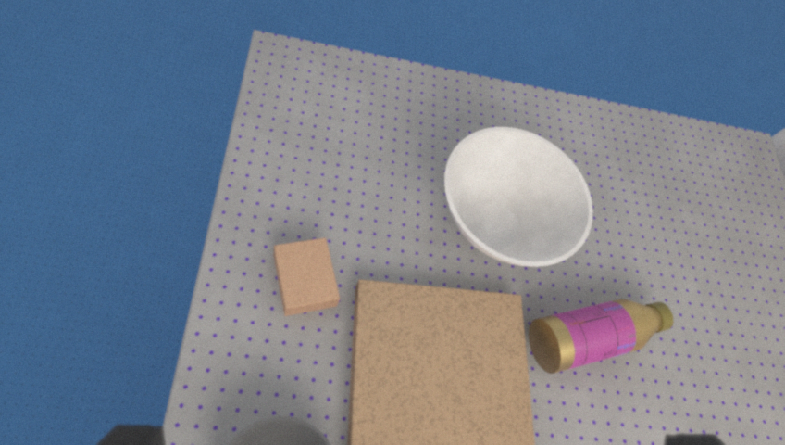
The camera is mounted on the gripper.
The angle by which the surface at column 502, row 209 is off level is 1°.
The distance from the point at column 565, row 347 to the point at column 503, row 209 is 17.0 cm.
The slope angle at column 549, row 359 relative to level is 90°.
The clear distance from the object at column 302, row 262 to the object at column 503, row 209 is 12.1 cm.
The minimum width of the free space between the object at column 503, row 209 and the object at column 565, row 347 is 5.1 cm.
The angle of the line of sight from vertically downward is 29°.
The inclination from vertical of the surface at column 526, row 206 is 34°.
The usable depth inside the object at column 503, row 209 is 7.1 cm.
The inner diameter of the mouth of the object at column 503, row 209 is 14.6 cm.
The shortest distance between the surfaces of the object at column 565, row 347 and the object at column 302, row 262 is 19.0 cm.
